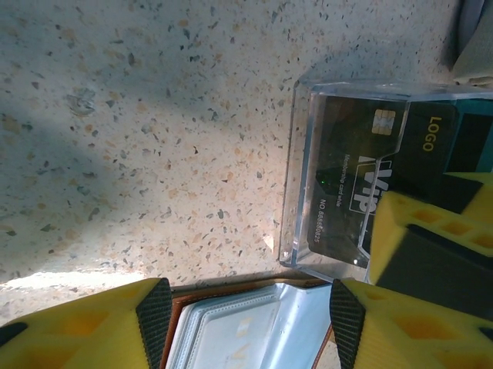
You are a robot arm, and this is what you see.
Input: alignment move for the beige cloth seen at (473, 68)?
1. 6 in to the left and 2 in down
2. 6 in to the right and 2 in down
3. 6 in to the right and 2 in up
4. 6 in to the left and 2 in up
Output: 3
Input: Would moving the gripper 10 in in its pointing direction leave it still before the beige cloth seen at (473, 68)?
1. Yes
2. No
Output: 2
